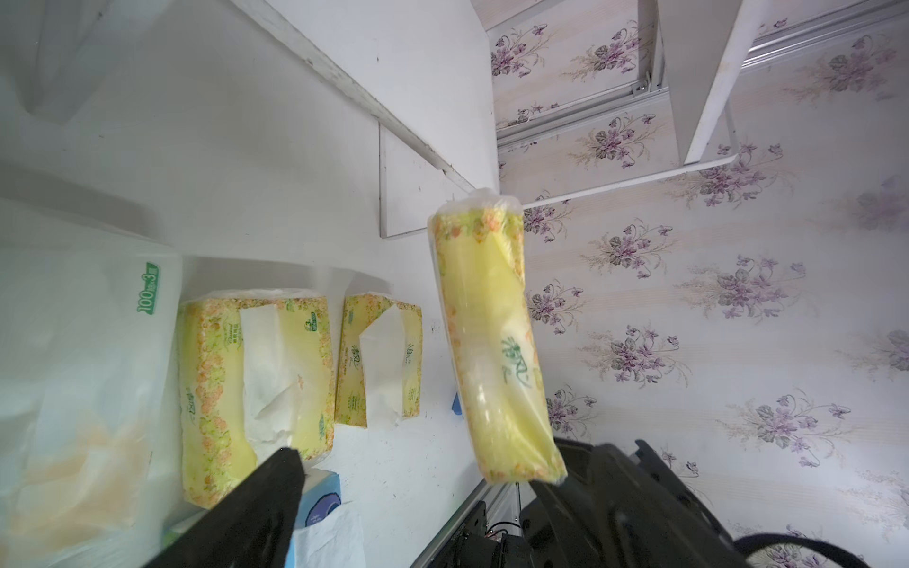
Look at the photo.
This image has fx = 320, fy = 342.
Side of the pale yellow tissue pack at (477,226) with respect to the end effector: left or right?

Easy: right.

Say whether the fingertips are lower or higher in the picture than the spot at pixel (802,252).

In the picture, the fingertips appear lower than the spot at pixel (802,252).

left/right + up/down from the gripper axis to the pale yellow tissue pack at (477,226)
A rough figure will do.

The gripper should go 1 centimetre to the right and 5 centimetres up.

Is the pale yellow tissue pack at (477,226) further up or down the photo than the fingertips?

The pale yellow tissue pack at (477,226) is further up in the photo.

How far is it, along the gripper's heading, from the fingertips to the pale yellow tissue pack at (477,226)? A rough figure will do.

The pale yellow tissue pack at (477,226): 6 centimetres.

